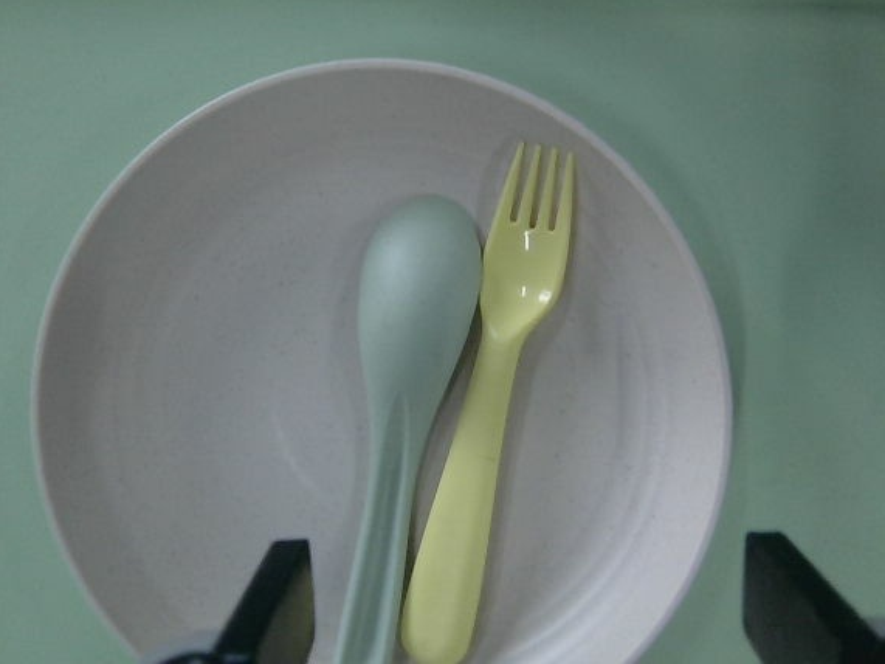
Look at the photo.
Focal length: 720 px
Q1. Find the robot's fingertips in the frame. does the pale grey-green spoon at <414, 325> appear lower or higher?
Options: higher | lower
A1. higher

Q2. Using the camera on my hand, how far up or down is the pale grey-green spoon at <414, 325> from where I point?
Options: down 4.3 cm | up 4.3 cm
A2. up 4.3 cm

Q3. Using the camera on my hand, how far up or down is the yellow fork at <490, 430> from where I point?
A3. Up 1.1 cm.

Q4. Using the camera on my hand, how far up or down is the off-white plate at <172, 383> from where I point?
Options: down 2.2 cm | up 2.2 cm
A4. up 2.2 cm

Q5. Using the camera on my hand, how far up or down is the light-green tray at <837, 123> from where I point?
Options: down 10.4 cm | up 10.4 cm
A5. up 10.4 cm

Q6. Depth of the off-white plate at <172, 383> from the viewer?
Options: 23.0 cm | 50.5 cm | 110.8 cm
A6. 23.0 cm

